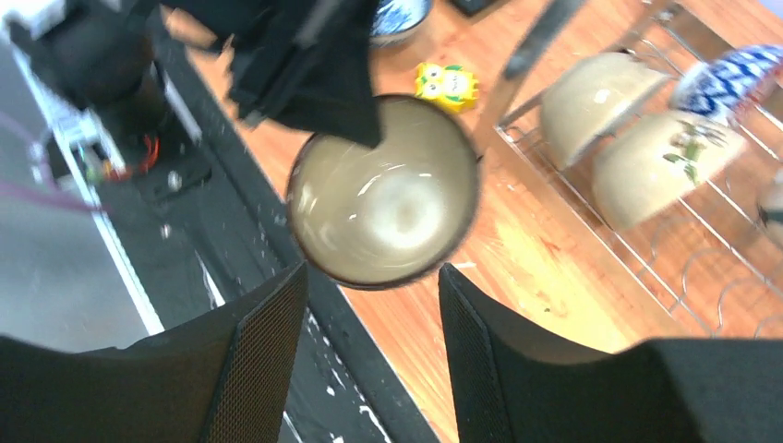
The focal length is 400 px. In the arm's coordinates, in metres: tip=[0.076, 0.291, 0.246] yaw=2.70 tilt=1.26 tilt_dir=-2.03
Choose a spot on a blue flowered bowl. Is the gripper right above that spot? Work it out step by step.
Blue flowered bowl: at (718, 85)
Going straight down, the gripper lands at: (367, 337)
Offset right in the image ≈ 0.297 m
Offset up in the image ≈ 0.197 m
Image right, in the arm's axes = (cos(yaw), sin(yaw)) = (cos(2.70), sin(2.70)) = (-0.904, 0.427)
Image up, in the arm's axes = (-sin(yaw), cos(yaw)) = (-0.427, -0.904)
Move = offset right × image right + offset up × image up = 0.297 × (-0.904, 0.427) + 0.197 × (-0.427, -0.904) = (-0.353, -0.051) m
Goal = tip + move = (0.076, 0.291) + (-0.353, -0.051) = (-0.277, 0.240) m
Distance to move = √((-0.353)² + (-0.051)²) = 0.357 m
Lined up (within 0.02 m)? 0.357 ≥ 0.02, so no
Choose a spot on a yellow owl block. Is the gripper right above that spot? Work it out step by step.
Yellow owl block: at (447, 85)
Going straight down, the gripper lands at: (367, 337)
Offset right in the image ≈ 0.084 m
Offset up in the image ≈ 0.271 m
Image right, in the arm's axes = (cos(yaw), sin(yaw)) = (cos(2.70), sin(2.70)) = (-0.904, 0.427)
Image up, in the arm's axes = (-sin(yaw), cos(yaw)) = (-0.427, -0.904)
Move = offset right × image right + offset up × image up = 0.084 × (-0.904, 0.427) + 0.271 × (-0.427, -0.904) = (-0.192, -0.209) m
Goal = tip + move = (0.076, 0.291) + (-0.192, -0.209) = (-0.116, 0.082) m
Distance to move = √((-0.192)² + (-0.209)²) = 0.284 m
Lined up (within 0.02 m)? 0.284 ≥ 0.02, so no
